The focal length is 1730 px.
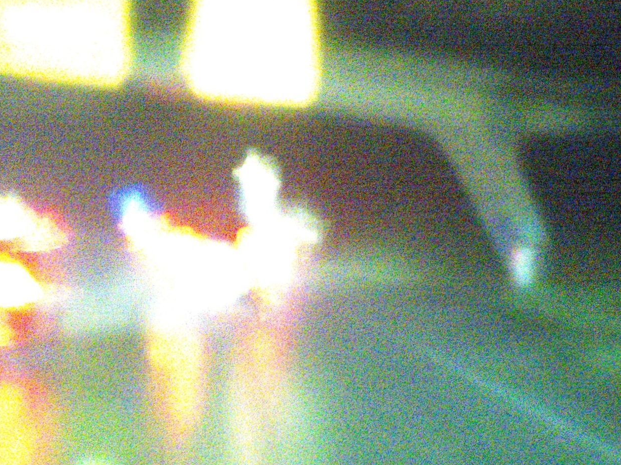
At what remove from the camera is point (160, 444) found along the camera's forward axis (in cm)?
4526

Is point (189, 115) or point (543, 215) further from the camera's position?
point (543, 215)

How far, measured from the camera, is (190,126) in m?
46.2

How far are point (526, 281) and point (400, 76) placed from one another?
717 cm

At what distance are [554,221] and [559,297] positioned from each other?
48.8 feet

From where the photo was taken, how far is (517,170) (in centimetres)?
5201

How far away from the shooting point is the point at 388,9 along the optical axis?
4664cm

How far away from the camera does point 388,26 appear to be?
153 ft

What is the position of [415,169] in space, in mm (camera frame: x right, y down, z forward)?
(2853, -1694, 46742)

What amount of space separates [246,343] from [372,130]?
21.8 ft

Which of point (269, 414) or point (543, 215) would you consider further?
point (543, 215)

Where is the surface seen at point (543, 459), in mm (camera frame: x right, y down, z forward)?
(1547, 1506, 11486)

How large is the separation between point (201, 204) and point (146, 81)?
136 inches

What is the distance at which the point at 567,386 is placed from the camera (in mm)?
16740

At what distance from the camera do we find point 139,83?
44.9 metres

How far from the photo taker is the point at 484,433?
41.7 ft

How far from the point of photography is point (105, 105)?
4462 cm

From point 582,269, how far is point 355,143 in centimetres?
932

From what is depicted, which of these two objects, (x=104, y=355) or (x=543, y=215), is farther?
(x=543, y=215)

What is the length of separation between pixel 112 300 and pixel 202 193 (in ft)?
12.9

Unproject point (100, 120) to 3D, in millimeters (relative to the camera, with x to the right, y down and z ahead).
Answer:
(-5407, -2880, 44598)
